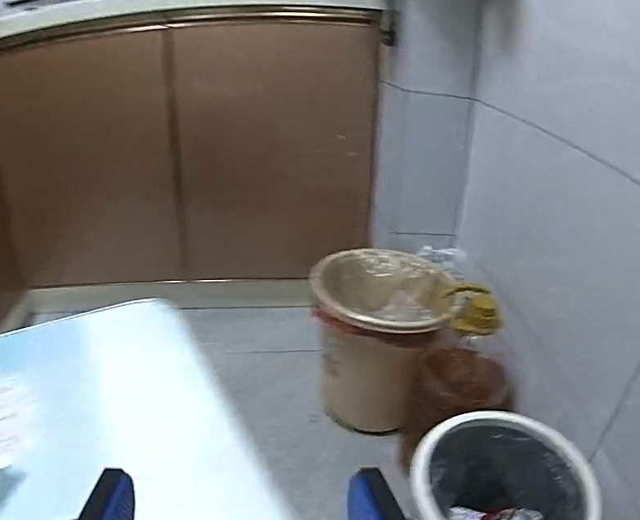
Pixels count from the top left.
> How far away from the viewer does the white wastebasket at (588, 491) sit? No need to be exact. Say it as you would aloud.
fifty-one centimetres
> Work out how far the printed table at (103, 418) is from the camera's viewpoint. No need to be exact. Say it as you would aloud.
thirty-two centimetres
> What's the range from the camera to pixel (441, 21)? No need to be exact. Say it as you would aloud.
eighty-six centimetres
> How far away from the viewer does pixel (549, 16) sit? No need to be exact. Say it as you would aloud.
sixty-four centimetres
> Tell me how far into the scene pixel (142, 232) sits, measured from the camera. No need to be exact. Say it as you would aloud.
one hundred seventeen centimetres
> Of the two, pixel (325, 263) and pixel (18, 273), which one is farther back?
pixel (18, 273)
